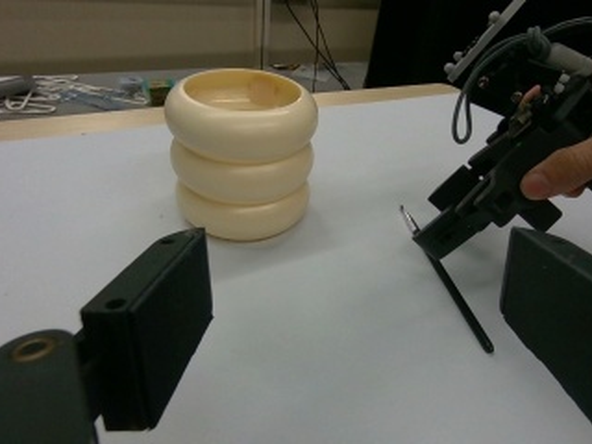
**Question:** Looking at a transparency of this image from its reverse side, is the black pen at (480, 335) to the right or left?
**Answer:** left

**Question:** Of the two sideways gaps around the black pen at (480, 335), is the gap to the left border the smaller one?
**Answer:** no

